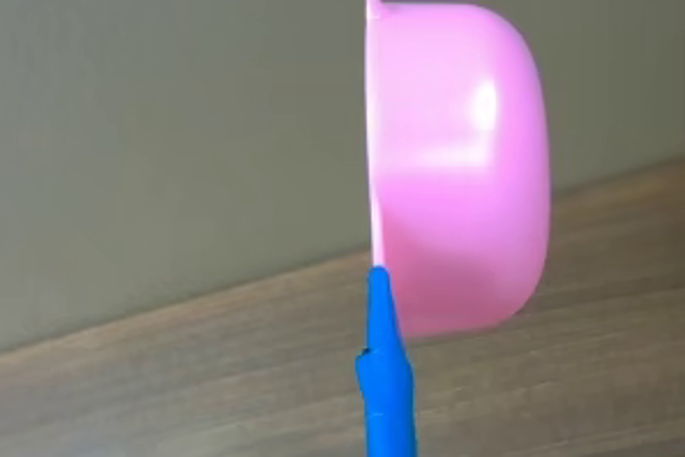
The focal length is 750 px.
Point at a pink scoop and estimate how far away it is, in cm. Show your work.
Pixel: (457, 123)
Endpoints: (450, 6), (467, 328)
Apparent size = √((467 - 450)² + (328 - 6)²) = 322 px
True size ≈ 5.9 cm
Distance from the camera = focal length · true size / apparent size = 750 · 5.9 / 322 = 13.7 cm
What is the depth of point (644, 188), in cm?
57.7
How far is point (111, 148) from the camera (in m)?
0.545
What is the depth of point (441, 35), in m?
0.133
